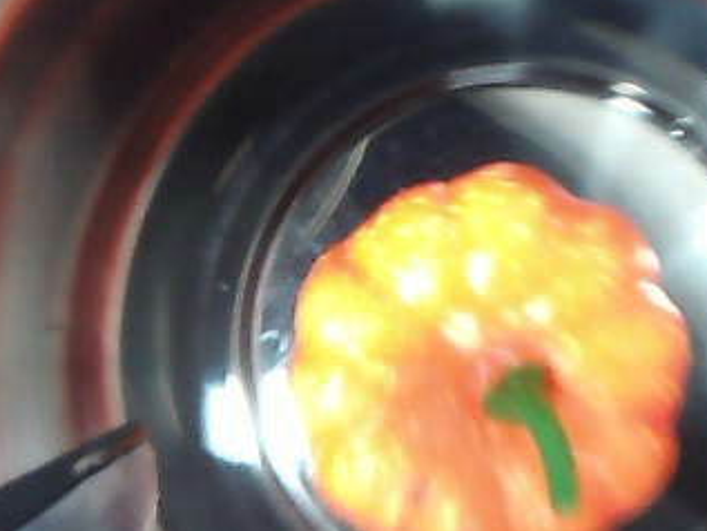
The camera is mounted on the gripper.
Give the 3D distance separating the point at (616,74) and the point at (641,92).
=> 0.008 m
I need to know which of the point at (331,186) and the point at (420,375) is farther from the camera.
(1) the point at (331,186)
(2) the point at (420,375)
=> 1
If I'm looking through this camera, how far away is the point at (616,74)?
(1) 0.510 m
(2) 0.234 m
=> 2
